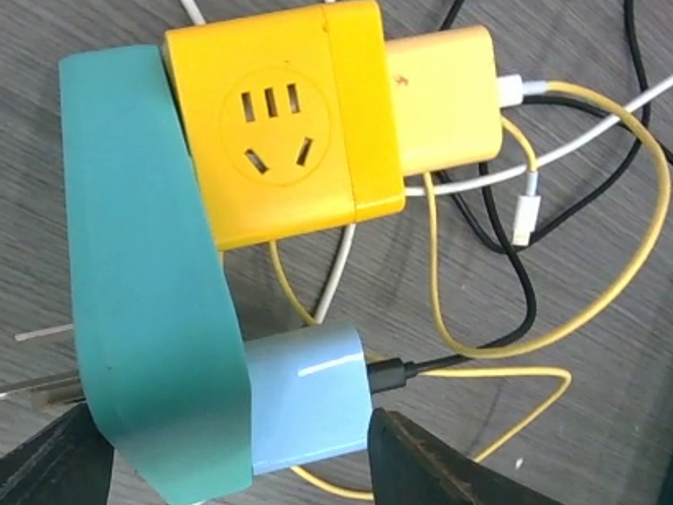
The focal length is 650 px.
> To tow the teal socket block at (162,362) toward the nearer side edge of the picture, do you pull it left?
yes
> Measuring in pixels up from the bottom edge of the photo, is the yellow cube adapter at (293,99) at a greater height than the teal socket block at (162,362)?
yes
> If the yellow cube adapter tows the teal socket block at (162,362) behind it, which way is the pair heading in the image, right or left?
right
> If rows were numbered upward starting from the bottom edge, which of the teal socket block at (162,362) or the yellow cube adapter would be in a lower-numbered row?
the teal socket block
